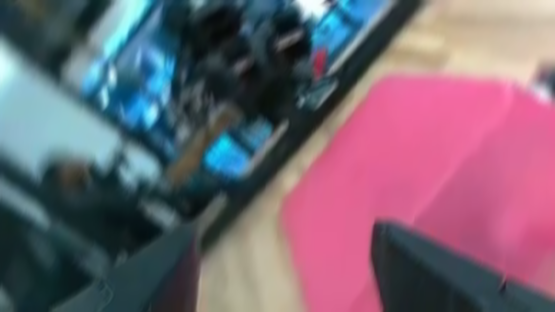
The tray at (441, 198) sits 24.5 centimeters from the camera.
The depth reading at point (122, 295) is 6.7 centimeters.
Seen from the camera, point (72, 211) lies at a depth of 78.1 centimeters.
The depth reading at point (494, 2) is 54.0 centimeters.
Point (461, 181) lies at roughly 24.5 centimeters from the camera.
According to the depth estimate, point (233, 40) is 58.6 centimeters from the camera.
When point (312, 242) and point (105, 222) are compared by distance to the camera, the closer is point (312, 242).
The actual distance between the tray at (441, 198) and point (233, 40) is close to 40.4 centimeters.
